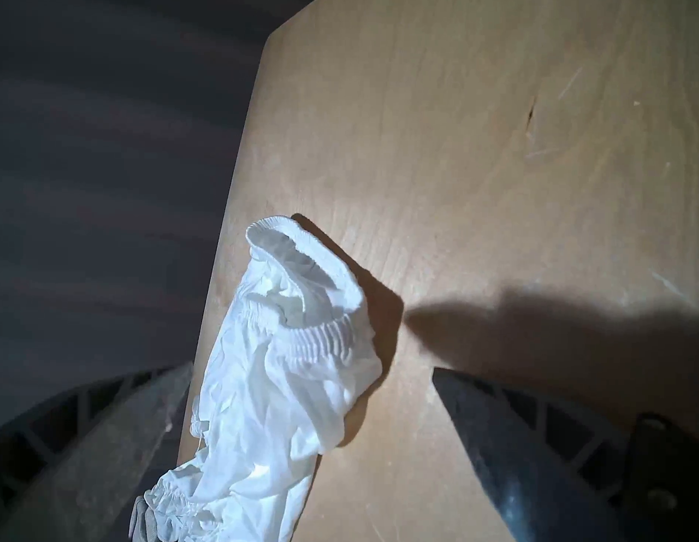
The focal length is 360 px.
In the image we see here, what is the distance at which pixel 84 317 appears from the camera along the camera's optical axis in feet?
2.85

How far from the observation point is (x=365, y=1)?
0.732 ft

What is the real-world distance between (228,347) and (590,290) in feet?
1.01

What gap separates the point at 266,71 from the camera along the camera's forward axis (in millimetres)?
390

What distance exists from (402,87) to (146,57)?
851 millimetres

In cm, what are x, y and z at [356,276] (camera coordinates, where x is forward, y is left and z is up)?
(19.2, -0.4, -0.3)

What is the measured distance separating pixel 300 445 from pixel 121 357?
3.305ft

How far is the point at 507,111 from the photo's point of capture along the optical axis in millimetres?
126

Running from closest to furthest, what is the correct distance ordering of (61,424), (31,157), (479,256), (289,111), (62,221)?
(61,424)
(479,256)
(289,111)
(31,157)
(62,221)

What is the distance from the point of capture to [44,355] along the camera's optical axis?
0.85 metres

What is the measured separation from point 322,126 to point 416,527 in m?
0.24

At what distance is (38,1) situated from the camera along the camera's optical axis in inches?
22.73

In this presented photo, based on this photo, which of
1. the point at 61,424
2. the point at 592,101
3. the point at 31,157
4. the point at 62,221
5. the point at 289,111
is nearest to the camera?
the point at 61,424

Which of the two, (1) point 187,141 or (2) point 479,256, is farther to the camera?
(1) point 187,141

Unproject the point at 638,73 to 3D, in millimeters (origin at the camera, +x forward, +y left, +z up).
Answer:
(89, -82, 55)

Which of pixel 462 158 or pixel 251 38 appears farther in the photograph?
pixel 251 38

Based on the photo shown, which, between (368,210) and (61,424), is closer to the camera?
(61,424)

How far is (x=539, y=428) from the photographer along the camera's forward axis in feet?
0.24

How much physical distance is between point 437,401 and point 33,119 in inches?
39.34

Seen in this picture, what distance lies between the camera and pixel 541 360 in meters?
0.11

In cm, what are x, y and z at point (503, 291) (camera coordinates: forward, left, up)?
(12.1, -5.1, -0.7)

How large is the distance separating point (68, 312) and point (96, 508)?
1.05 meters

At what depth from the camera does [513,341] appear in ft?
0.38
